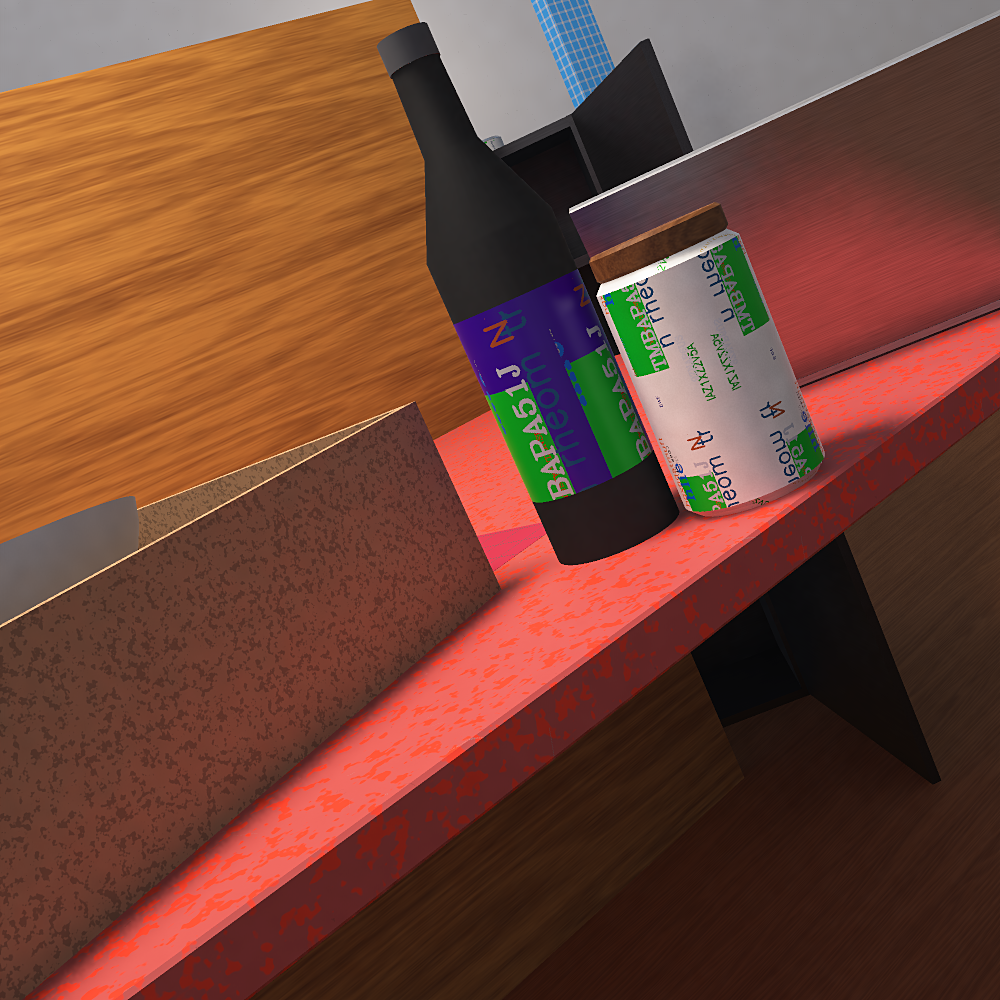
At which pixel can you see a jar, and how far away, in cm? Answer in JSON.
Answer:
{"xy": [708, 364], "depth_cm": 56.9}

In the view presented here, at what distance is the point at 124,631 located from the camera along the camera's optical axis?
0.463m

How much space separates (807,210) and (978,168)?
11.2 centimetres

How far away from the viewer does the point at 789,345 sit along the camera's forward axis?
2.668 feet

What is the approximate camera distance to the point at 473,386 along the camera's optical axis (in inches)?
63.64

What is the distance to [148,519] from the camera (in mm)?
791

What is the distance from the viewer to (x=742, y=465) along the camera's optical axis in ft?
1.902

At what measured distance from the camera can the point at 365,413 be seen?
1516 mm

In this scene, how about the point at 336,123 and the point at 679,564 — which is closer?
the point at 679,564

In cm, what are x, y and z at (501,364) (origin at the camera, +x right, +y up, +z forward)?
(0.1, 7.3, 60.6)

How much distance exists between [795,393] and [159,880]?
0.385 meters

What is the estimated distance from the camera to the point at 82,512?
0.537 metres

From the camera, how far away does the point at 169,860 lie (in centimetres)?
45.6

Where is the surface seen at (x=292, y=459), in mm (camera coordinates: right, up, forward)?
(-128, 25, 691)

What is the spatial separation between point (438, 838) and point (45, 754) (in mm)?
153

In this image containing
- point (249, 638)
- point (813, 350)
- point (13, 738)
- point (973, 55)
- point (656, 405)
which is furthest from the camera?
point (813, 350)

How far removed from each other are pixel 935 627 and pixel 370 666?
173.7cm

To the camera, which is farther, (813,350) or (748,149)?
(813,350)

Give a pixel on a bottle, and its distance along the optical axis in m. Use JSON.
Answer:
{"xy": [528, 326], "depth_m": 0.595}
